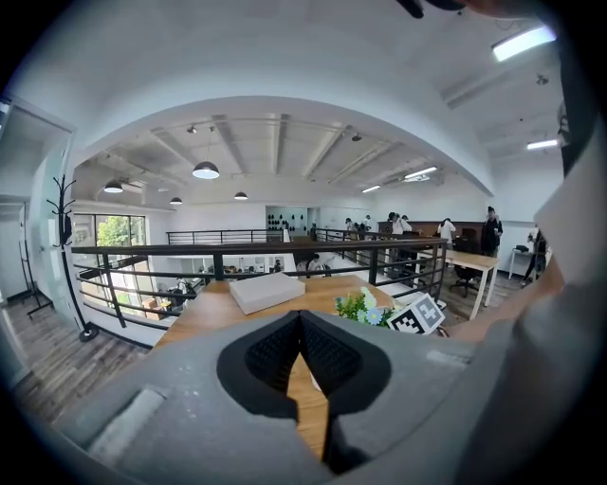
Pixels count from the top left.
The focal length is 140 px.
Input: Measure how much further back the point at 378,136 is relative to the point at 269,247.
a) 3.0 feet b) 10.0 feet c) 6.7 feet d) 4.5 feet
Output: c
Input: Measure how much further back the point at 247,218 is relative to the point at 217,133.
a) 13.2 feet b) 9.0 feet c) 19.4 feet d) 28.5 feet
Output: a
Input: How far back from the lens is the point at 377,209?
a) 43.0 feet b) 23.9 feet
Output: b
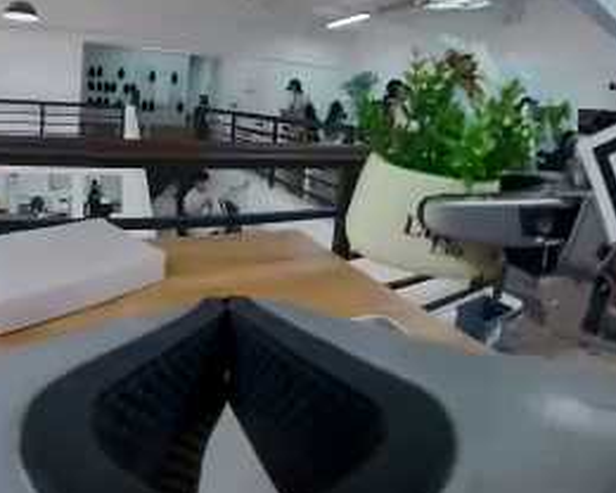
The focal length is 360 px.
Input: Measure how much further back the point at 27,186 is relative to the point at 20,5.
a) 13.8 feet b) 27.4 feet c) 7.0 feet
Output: a
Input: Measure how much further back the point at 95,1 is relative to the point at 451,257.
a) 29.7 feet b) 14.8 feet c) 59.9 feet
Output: b
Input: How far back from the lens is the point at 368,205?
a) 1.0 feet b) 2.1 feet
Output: a
